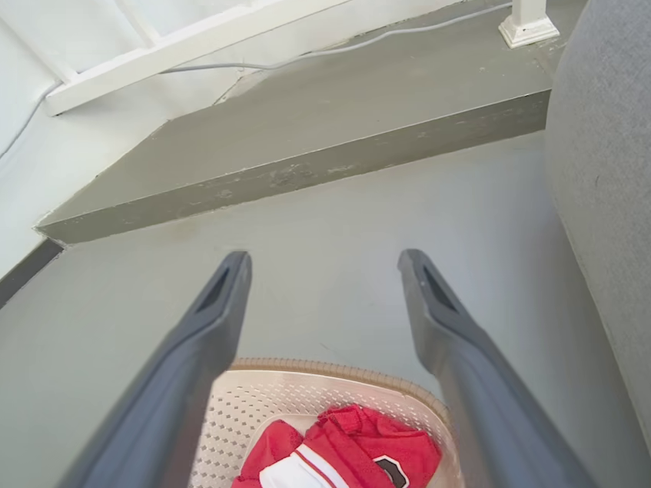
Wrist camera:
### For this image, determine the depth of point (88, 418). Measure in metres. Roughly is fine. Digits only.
0.56

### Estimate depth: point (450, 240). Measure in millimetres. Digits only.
516

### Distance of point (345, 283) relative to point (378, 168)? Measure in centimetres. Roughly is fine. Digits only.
21

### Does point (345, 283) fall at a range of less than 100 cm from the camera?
Yes

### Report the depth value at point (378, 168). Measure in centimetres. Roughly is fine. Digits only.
63

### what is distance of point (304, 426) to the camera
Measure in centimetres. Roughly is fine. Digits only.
40

